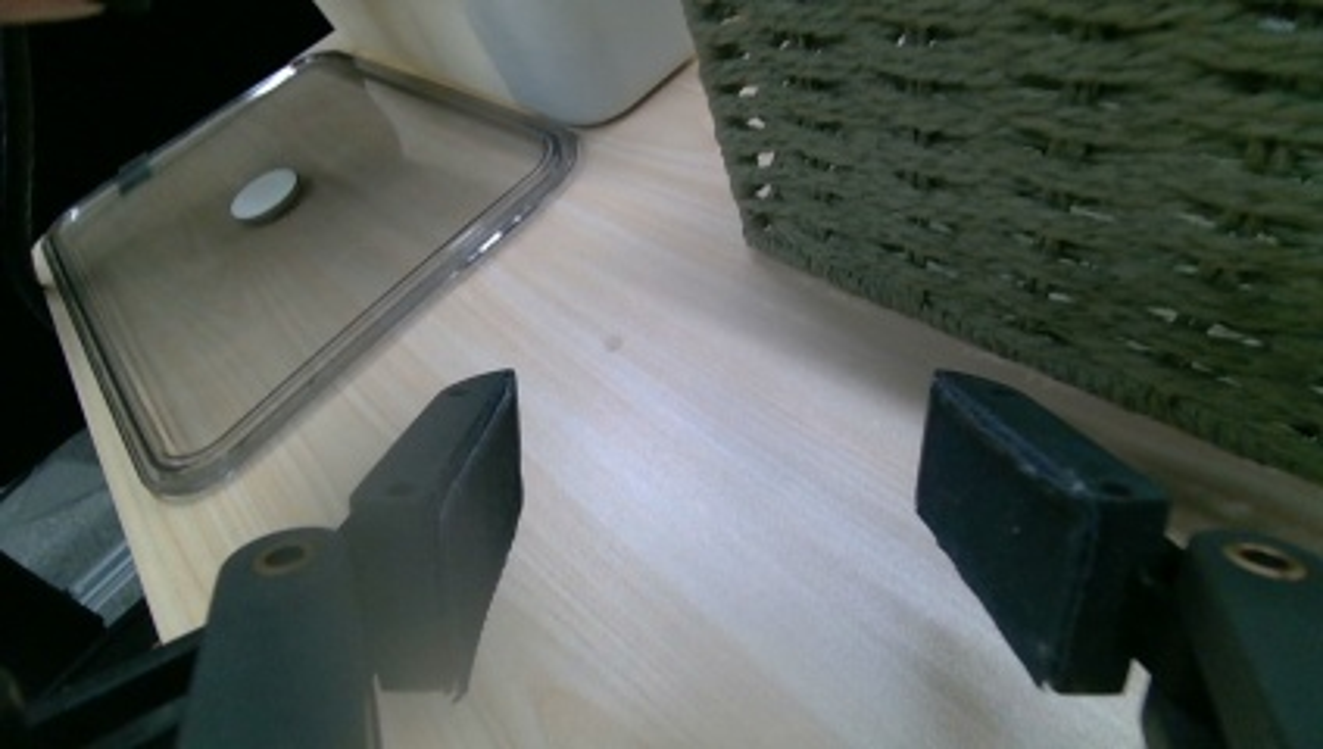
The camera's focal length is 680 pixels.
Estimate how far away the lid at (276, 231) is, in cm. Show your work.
Actual span ~ 20.5 cm
Opposite edges: (101, 383), (444, 88)
Span in pixels = sqrt((444 - 101)**2 + (383 - 88)**2) = 452 px
Depth = focal length * actual span / span in pixels = 680 * 20.5 / 452 = 30.8 cm
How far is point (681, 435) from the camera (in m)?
0.179
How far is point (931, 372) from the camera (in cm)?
16.7
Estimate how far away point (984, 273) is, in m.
0.148
